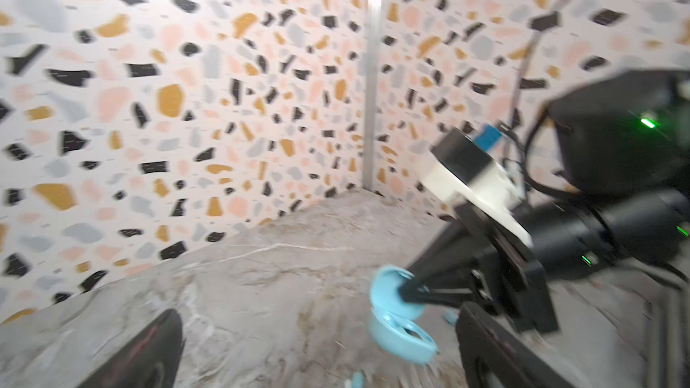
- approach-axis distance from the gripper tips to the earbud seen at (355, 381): 140 millimeters
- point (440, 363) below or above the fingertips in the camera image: Below
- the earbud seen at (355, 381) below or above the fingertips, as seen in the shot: Below
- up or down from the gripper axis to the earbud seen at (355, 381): Down
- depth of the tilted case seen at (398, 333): 229 millimeters
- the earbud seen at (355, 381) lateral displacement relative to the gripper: Right by 48 millimeters
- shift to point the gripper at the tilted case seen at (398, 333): Right by 66 millimeters, down by 134 millimeters
